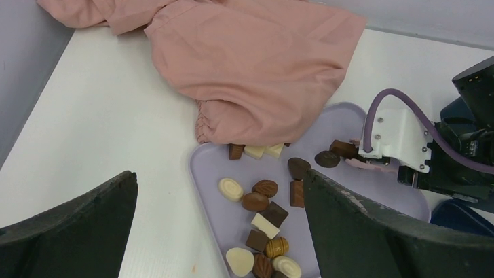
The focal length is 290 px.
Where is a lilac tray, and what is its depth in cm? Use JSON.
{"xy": [337, 124], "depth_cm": 47.8}
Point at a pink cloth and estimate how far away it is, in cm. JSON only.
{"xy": [253, 49], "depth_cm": 47.0}
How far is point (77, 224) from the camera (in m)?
0.087
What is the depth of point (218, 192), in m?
0.405
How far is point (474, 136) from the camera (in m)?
0.285
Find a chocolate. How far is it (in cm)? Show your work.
Location: (265, 187)
Edges: (255, 183), (277, 192)
Apparent span = sqrt((277 - 255)^2 + (192 - 183)^2) = 24 px
Real span ≈ 3.1 cm
Distance from the camera = focal length * real span / apparent span = 290 * 3.1 / 24 = 37.5 cm
